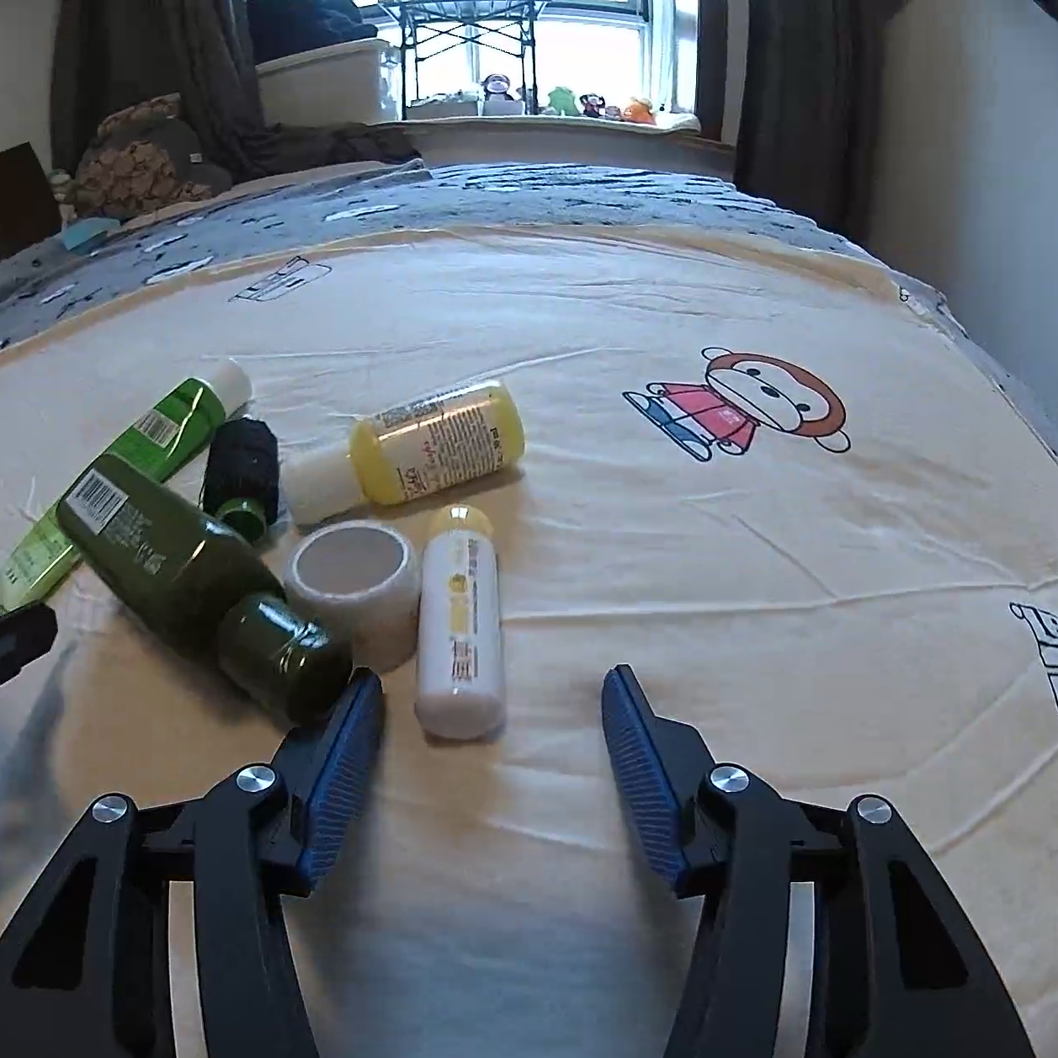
Which one is deeper in the image, the cream mattress at (851, 587) or the grey patterned cloth at (613, 195)? Answer in a sentence.
As for the grey patterned cloth at (613, 195) and the cream mattress at (851, 587), the farther away is the grey patterned cloth.

Is the breadth of the white lip balm stick at (458, 700) smaller than 0.04 m? Reply YES or NO.
YES

How far would I have to move to get from the grey patterned cloth at (613, 195) to the cream mattress at (851, 587) in a straight line (meters)? Answer in a sentence.
The distance of the grey patterned cloth at (613, 195) from the cream mattress at (851, 587) is about 0.604 m.

How far is the dark green bottle at (183, 571) located from the white lip balm stick at (458, 700) (meters)? Answer in a sentence.
The estimated distance from the white lip balm stick at (458, 700) to the dark green bottle at (183, 571) is 0.067 m.

